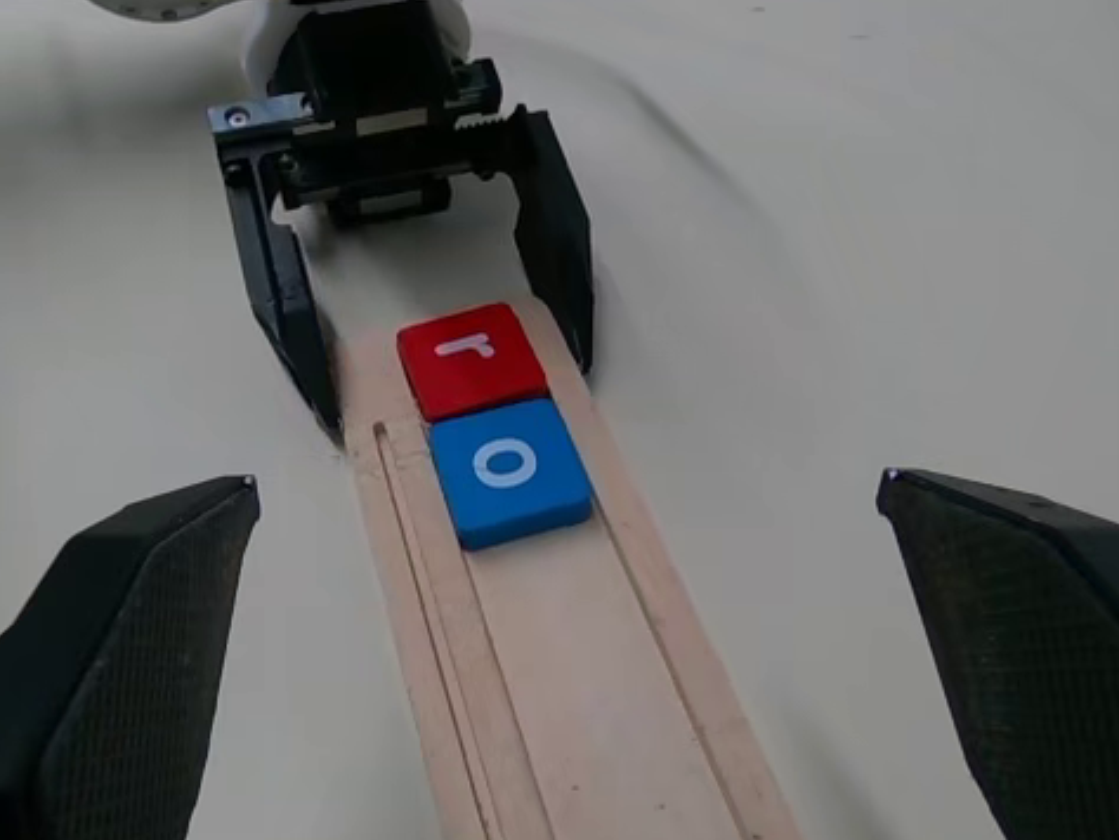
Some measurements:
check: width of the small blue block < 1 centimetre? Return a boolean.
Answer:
False
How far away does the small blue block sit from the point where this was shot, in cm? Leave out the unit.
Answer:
21.0
